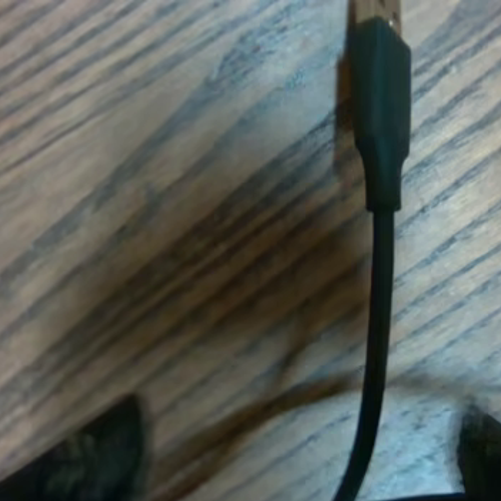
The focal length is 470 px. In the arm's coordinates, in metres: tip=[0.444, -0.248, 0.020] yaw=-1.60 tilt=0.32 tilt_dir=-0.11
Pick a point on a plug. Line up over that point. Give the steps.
Plug: at (376, 116)
Spot straight below the gripper: (301, 377)
Offset right in the image ≈ 0.014 m
Offset up in the image ≈ 0.062 m
Image right, in the arm's axes = (cos(yaw), sin(yaw)) = (cos(-1.60), sin(-1.60)) = (-0.029, -1.000)
Image up, in the arm's axes = (-sin(yaw), cos(yaw)) = (1.000, -0.029)
Move = offset right × image right + offset up × image up = 0.014 × (-0.029, -1.000) + 0.062 × (1.000, -0.029) = (0.062, -0.016) m
Goal = tip + move = (0.444, -0.248) + (0.062, -0.016) = (0.506, -0.264) m
Length of the move = √(0.062² + (-0.016)²) = 0.064 m
Lined up already (within 0.02 m)? 0.064 ≥ 0.02, so no
